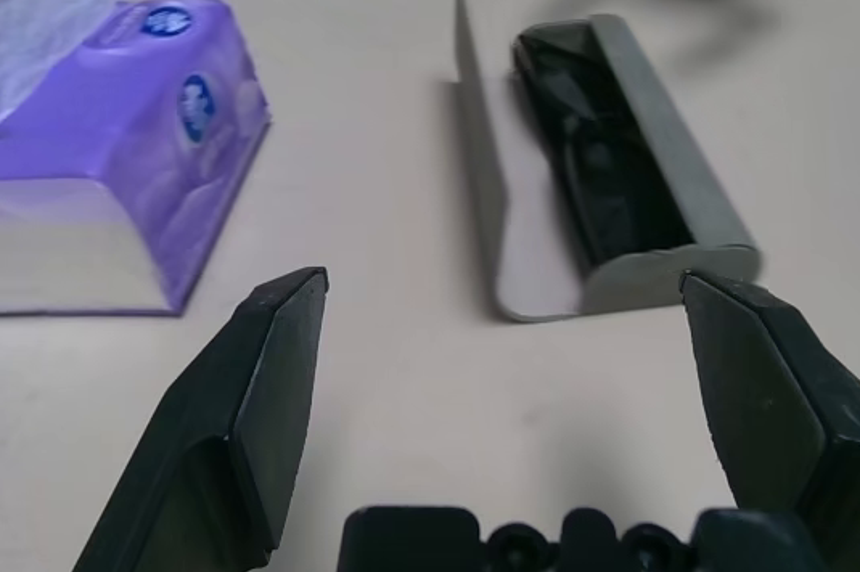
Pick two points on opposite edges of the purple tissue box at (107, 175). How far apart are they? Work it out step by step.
Actual span ≈ 10.9 cm
Endpoints: (107, 21), (107, 310)
Span in the image = 310 - 21 = 289 px
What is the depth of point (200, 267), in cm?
22.8
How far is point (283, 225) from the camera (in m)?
0.247
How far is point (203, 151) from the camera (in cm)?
23.3
